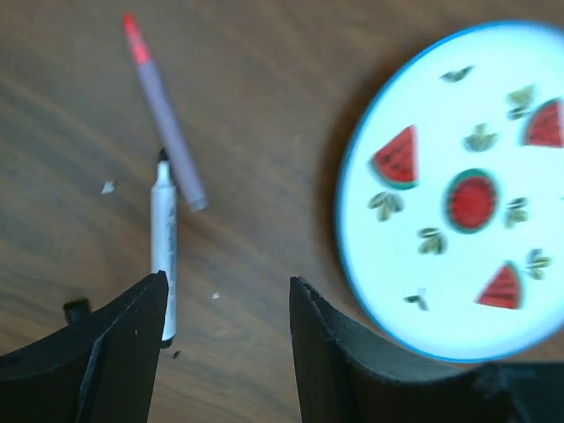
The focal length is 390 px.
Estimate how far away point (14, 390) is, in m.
0.051
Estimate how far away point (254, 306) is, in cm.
24.0
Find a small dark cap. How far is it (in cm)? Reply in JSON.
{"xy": [76, 307], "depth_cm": 21.6}
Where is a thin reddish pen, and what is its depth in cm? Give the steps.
Position in the image: (161, 108)
Endpoints: (124, 14), (199, 209)
Span in the image = √((199 - 124)² + (209 - 14)²) = 209 px
Real span ≈ 10.7 cm
Distance from the camera = focal length · real span / span in the image = 390 · 10.7 / 209 = 20.0 cm
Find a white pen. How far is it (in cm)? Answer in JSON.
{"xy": [163, 249], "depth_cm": 21.4}
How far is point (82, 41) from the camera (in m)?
0.199
